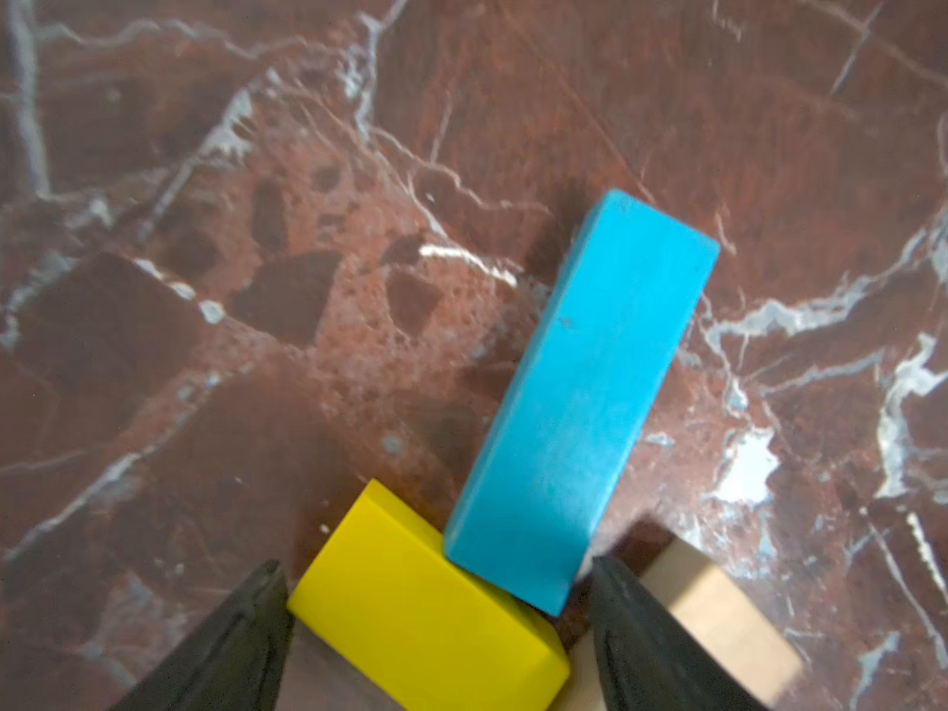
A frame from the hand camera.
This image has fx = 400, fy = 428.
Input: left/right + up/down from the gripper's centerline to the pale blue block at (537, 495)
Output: To line the gripper up with the pale blue block at (537, 495), it should move 0.9 in right and 0.8 in up.
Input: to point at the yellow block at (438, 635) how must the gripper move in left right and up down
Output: You point straight at the yellow block at (438, 635) after moving 0.0 in right and 0.2 in down.
